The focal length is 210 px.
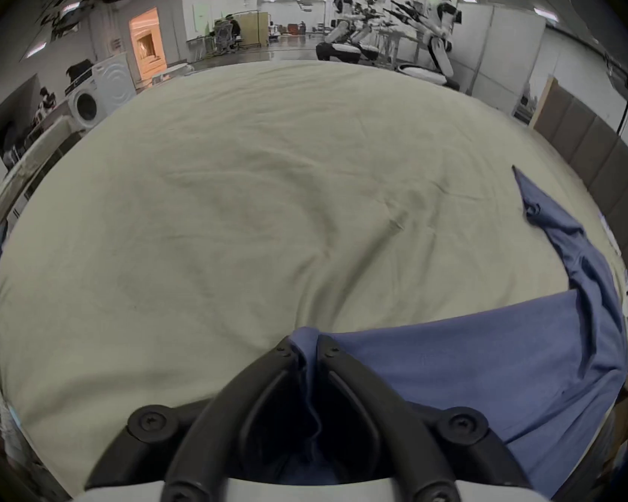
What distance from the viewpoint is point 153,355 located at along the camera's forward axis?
0.305 feet

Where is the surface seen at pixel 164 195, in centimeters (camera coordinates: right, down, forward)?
(-13.9, -5.1, 16.3)

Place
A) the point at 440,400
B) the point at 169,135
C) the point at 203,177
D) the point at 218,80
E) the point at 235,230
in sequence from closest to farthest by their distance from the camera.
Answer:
the point at 440,400
the point at 235,230
the point at 203,177
the point at 169,135
the point at 218,80

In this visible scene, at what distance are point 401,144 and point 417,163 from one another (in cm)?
3.9

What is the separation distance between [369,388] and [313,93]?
41.3cm

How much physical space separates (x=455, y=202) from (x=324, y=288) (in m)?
0.153

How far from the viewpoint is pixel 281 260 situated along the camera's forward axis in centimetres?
13.1

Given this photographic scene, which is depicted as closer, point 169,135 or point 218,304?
point 218,304

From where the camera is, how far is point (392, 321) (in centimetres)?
11.2

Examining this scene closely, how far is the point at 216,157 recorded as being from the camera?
193 millimetres

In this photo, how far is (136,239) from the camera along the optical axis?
0.447 ft

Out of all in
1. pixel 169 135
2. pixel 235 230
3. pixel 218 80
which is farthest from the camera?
pixel 218 80

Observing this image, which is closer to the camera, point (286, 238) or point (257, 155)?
point (286, 238)

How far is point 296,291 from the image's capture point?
121 mm

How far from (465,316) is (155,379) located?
0.641ft

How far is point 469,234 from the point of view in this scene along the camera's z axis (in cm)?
15.1

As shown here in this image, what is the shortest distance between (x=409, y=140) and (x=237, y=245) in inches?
9.46

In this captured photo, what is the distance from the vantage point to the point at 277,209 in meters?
0.154

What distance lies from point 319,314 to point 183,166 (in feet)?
0.663

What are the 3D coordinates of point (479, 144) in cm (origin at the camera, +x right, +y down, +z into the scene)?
(28.8, -18.2, 26.5)

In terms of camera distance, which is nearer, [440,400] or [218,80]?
[440,400]

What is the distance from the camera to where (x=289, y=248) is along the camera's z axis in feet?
0.446

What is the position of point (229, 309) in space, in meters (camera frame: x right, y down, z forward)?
(-0.048, 0.034, 0.113)
